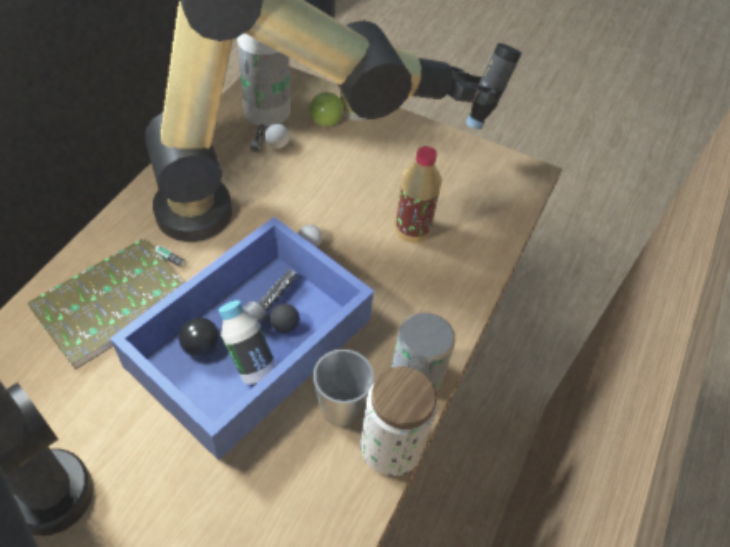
Q: what is distance of the can at pixel (425, 345) to the camera
Roughly is fine.
A: about 35 in
Q: Let me know the depth of point (113, 184). Roughly is fine.
A: about 57 in
Q: Has the cup at pixel (342, 383) got more than 60 in of space between it and the camera?
A: no
